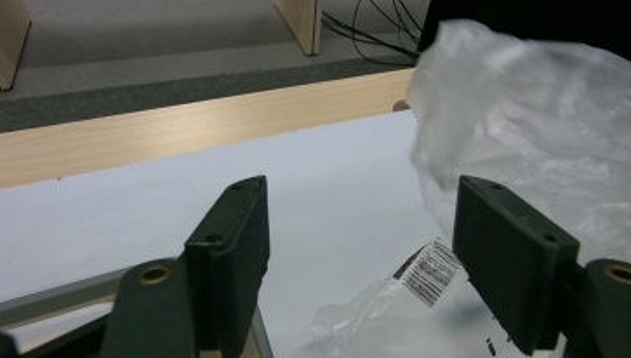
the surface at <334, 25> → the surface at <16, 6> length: 140.3 cm
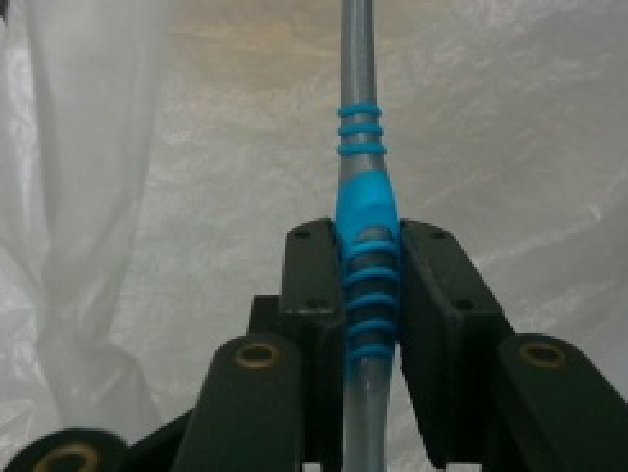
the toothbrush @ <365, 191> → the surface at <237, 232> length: 8.9 cm
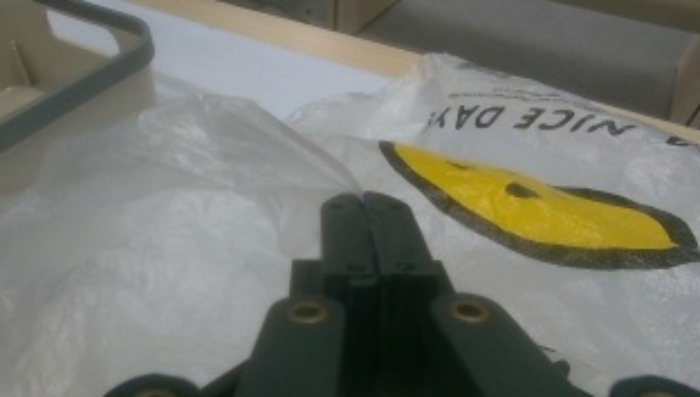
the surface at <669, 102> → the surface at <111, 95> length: 197.4 cm
